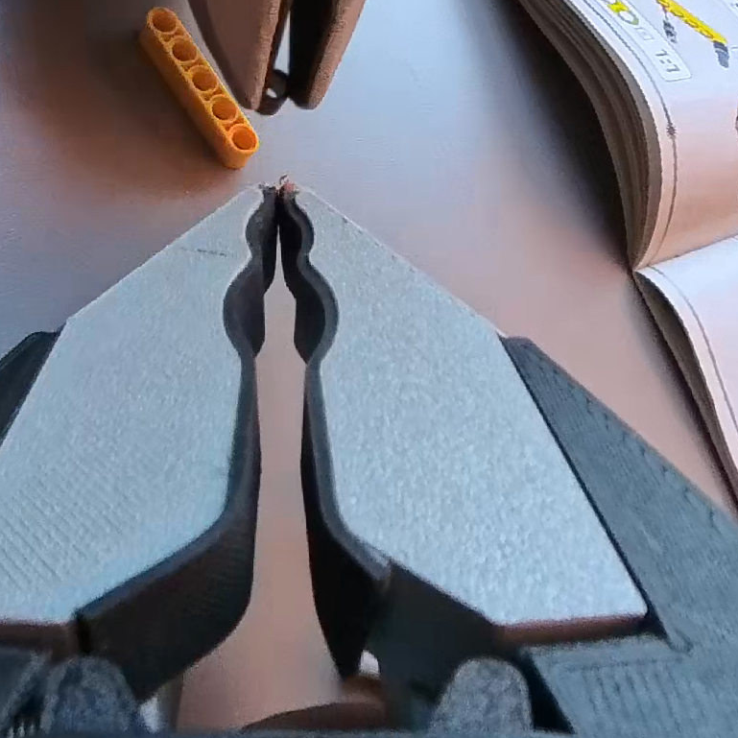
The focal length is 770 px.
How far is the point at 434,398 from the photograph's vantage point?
9.0cm

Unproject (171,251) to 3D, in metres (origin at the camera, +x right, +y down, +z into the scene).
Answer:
(-0.029, -0.018, 0.108)

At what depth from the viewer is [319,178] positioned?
180mm

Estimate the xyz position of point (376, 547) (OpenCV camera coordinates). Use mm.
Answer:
(0, 15, 74)

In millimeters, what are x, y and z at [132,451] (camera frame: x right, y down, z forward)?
(-25, 8, 79)

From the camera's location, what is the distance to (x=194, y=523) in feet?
0.240

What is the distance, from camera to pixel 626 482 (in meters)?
0.083

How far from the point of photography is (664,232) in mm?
216

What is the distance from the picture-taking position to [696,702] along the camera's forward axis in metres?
0.067

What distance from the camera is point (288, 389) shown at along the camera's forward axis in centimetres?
16.5

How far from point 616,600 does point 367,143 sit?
0.141 meters

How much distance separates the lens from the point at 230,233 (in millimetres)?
113

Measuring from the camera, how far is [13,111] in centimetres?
14.7
